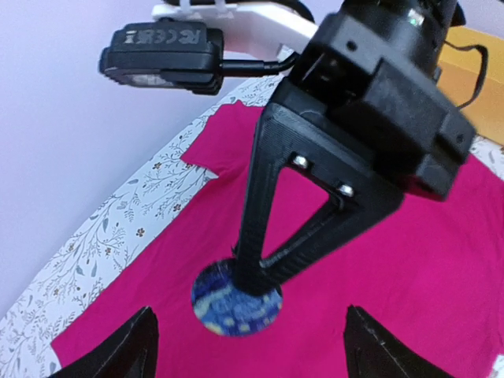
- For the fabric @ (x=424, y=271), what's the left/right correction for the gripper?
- That's 19.7 cm right.
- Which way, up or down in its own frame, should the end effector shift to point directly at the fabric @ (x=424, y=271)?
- Move the gripper down.
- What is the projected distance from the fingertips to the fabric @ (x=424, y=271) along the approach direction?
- Approximately 12.3 cm.
